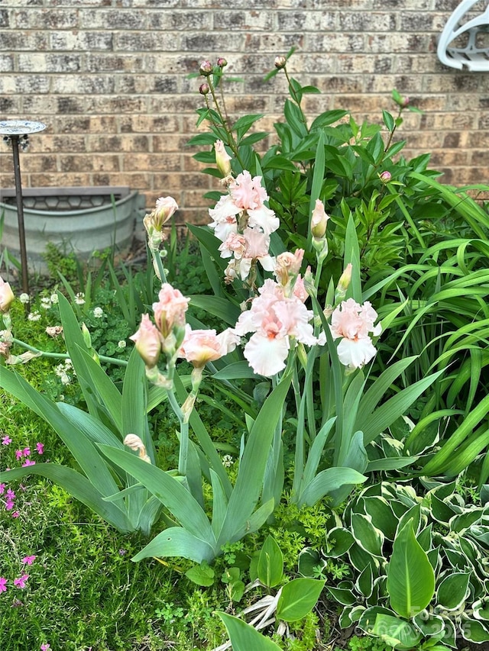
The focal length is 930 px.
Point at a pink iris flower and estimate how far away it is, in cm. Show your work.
Location: (274, 329)
Edges: (260, 375), (282, 288)
Size in pixels = sqrt((282 - 260)^2 + (375 - 288)^2) = 90 px
Actual size ≈ 14.0 cm
Depth = focal length * actual size / size in pixels = 930 * 14.0 / 90 = 144.7 cm
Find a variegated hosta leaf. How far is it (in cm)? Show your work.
Location: (367, 534)
Edges: (353, 513), (381, 557)
Size in pixels = sqrt((381 - 353)^2 + (557 - 513)^2) = 52 px
Actual size ≈ 9.6 cm
Depth = focal length * actual size / size in pixels = 930 * 9.6 / 52 = 171.7 cm
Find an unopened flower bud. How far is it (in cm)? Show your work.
Location: (147, 342)
Edges: (144, 314), (151, 368)
Size in pixels = sqrt((151 - 144)^2 + (368 - 314)^2) = 54 px
Actual size ≈ 7.6 cm
Depth = focal length * actual size / size in pixels = 930 * 7.6 / 54 = 130.9 cm
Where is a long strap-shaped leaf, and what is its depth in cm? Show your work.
Location: (253, 463)
Edges: (219, 547), (289, 373)
Size in pixels = sqrt((289 - 219)^2 + (547 - 373)^2) = 188 px
Actual size ≈ 31.5 cm
Depth = focal length * actual size / size in pixels = 930 * 31.5 / 188 = 155.8 cm
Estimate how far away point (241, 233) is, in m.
1.761
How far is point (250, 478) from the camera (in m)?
1.570
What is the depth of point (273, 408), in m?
1.531
